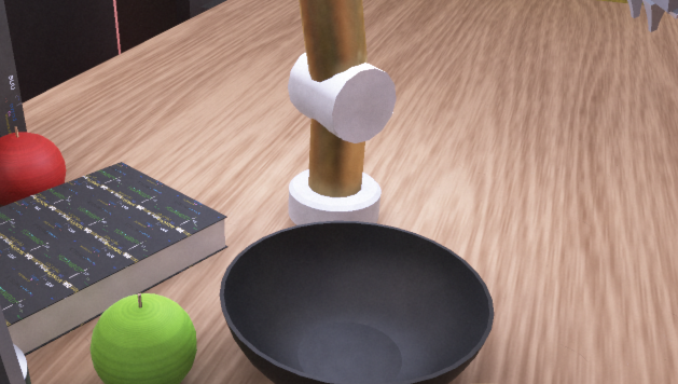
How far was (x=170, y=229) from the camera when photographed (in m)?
0.603

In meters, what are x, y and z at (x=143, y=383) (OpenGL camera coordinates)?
(-0.125, -0.123, -0.442)

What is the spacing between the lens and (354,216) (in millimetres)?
658

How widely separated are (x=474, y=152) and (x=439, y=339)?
1.246ft

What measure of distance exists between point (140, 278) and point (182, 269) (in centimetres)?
4.6

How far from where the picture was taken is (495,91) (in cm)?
104.9

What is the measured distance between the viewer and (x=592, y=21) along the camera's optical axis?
1432 mm

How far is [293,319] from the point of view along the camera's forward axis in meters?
0.543

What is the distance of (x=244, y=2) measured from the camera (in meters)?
1.445

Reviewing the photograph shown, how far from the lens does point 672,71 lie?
46.03 inches

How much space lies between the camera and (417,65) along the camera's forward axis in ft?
3.734

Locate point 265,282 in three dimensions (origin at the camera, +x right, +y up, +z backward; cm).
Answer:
(-5.7, -7.0, -54.1)

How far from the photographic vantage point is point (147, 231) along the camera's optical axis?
1.960 ft

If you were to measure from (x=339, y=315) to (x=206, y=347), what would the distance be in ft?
0.353

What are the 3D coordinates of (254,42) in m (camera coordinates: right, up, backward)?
(-0.144, 0.256, -1.206)
